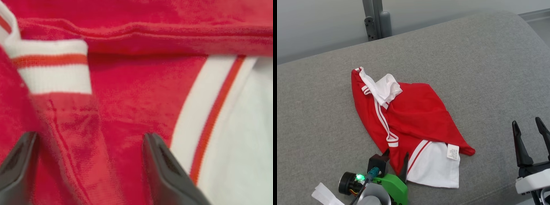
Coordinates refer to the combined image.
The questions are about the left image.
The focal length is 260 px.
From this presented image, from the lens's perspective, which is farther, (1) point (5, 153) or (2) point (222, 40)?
(2) point (222, 40)

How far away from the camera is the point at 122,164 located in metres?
0.105

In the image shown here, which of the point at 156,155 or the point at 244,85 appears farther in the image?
the point at 244,85

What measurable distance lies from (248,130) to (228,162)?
0.018 metres

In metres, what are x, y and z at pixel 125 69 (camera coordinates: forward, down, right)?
(0.127, -0.016, -0.006)

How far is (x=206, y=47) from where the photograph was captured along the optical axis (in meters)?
0.125

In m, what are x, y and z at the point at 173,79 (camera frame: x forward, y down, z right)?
(0.123, -0.010, 0.016)

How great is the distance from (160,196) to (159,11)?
0.085 meters

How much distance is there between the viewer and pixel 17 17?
13.1cm

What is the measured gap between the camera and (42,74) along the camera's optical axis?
0.082m

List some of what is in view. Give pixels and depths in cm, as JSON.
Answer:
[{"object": "garment", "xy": [113, 49], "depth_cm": 12.4}]

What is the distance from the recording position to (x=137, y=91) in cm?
12.1

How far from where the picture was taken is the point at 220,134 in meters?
0.116

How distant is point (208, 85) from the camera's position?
0.122 meters

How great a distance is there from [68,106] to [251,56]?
8.9 cm

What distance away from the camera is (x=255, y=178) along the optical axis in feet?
0.371

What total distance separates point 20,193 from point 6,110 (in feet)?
0.142
